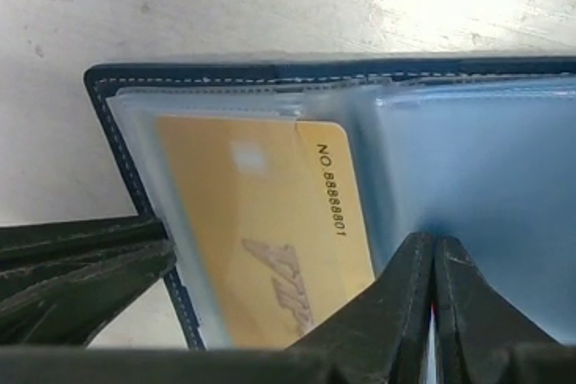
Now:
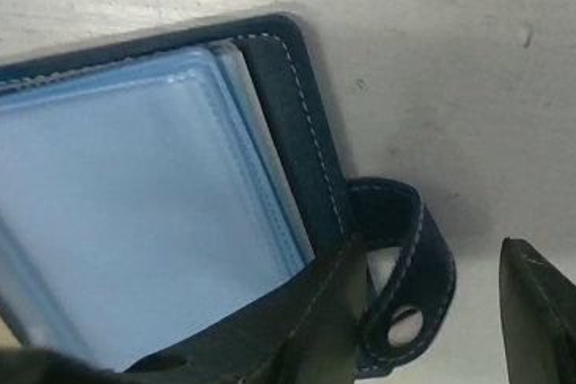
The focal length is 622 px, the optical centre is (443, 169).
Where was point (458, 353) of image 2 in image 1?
out of view
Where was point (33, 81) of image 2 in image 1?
[470, 77]
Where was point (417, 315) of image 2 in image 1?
out of view
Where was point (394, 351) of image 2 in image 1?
out of view
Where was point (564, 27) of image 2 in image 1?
out of view
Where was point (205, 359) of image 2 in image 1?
on the gripper
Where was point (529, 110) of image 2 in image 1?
out of view
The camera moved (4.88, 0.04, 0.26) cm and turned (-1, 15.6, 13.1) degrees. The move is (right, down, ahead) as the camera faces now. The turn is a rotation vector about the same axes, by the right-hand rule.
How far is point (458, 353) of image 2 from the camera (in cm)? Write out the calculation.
Same point in image 1: out of view, so can't triangulate
Depth by eye ≈ 18.1 cm
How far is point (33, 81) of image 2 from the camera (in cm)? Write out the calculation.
Same point in image 1: (470, 77)
Lens distortion: too large to triangulate
Depth by eye ≈ 12.3 cm
